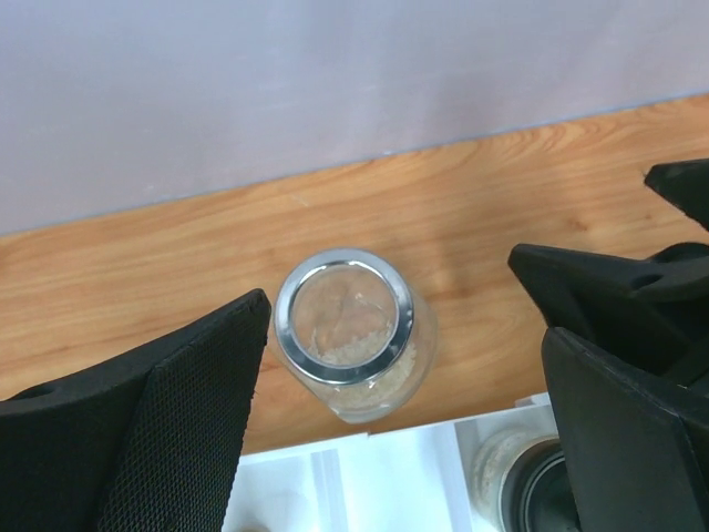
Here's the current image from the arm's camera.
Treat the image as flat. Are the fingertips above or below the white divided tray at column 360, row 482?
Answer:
above
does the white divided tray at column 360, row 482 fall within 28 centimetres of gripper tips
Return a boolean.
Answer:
true
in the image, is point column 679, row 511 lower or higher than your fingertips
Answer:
lower
